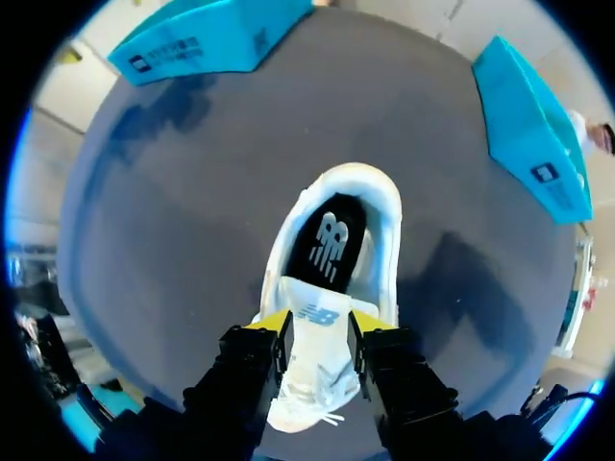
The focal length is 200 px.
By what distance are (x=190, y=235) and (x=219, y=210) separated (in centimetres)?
5.0

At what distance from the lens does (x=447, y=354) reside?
0.218 m

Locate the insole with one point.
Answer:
[328, 240]

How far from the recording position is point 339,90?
0.743 feet

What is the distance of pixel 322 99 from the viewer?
0.225 meters

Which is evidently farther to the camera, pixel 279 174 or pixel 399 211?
pixel 279 174

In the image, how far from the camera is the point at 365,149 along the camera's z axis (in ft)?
0.734

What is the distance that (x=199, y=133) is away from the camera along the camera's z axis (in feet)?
0.708

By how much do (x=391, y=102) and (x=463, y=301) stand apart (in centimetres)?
29.9

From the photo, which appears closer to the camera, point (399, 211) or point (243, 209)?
point (399, 211)

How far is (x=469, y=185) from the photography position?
9.04 inches

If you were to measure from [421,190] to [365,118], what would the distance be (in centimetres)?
11.7

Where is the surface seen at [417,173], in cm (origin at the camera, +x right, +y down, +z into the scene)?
(12.1, -7.9, 22.6)

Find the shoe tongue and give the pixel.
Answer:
[316, 352]

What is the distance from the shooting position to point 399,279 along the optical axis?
8.64 inches

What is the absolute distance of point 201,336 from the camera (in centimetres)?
20.5

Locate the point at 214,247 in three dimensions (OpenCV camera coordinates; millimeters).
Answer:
(-123, 13, 212)

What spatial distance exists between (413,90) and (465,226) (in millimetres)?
222

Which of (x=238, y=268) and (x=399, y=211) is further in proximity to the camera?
(x=238, y=268)
